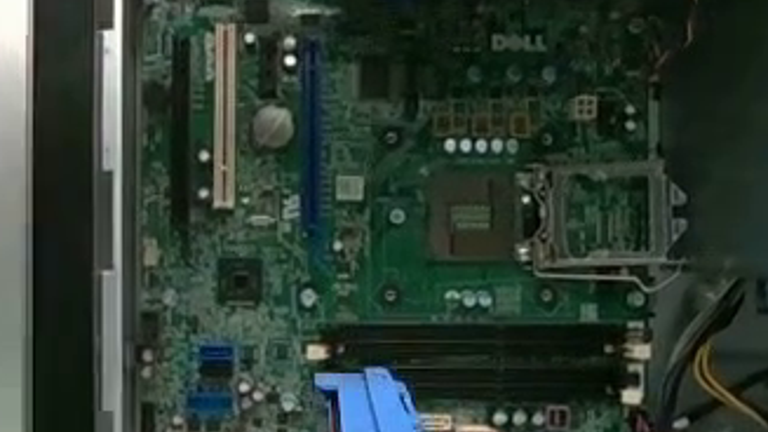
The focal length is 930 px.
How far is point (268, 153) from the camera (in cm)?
44.6
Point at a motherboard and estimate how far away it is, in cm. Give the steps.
Position in the image: (398, 181)
Opposite edges: (139, 208), (679, 216)
Apparent size = √((679 − 139)² + (216 − 208)²) = 540 px
Real size ≈ 25.2 cm
Depth = focal length × real size ÷ apparent size = 930 × 25.2 ÷ 540 = 43.4 cm
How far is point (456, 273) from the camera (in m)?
0.448
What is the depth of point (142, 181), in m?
0.445
